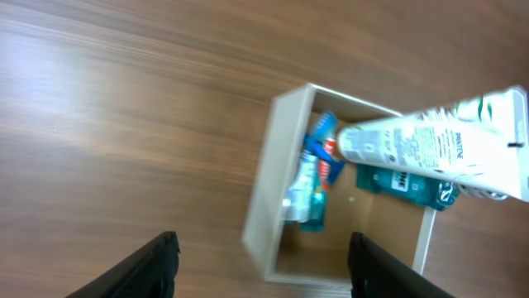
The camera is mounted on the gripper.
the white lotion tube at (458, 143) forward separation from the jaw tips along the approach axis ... 12.0 centimeters
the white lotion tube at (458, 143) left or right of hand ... Right
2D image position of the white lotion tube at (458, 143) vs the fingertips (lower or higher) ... Higher
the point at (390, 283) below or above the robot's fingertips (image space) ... Below
